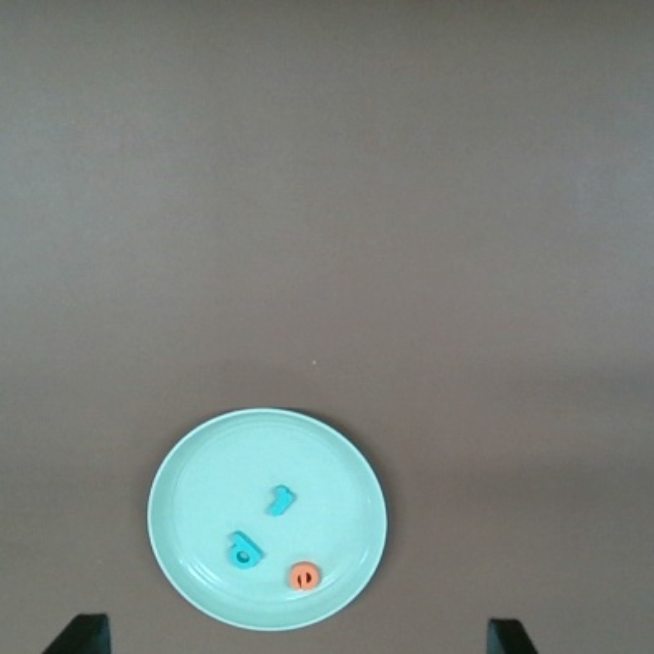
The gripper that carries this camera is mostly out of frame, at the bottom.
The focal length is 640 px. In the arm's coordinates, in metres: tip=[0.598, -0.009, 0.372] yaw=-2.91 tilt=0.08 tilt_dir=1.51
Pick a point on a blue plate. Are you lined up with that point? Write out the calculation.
Blue plate: pixel (270, 476)
Going straight down, the gripper lands at: (339, 386)
Offset right in the image ≈ -0.059 m
Offset up in the image ≈ -0.076 m
Image right, in the arm's axes = (cos(yaw), sin(yaw)) = (cos(-2.91), sin(-2.91)) = (-0.973, -0.230)
Image up, in the arm's axes = (-sin(yaw), cos(yaw)) = (0.230, -0.973)
Move = offset right · image right + offset up · image up = -0.059 · (-0.973, -0.230) + (-0.076) · (0.230, -0.973) = (0.040, 0.088) m
New position = tip + move = (0.598, -0.009) + (0.040, 0.088) = (0.638, 0.079) m
Length of the move = √(0.040² + 0.088²) = 0.097 m
Lined up (within 0.02 m)? 0.097 ≥ 0.02, so no
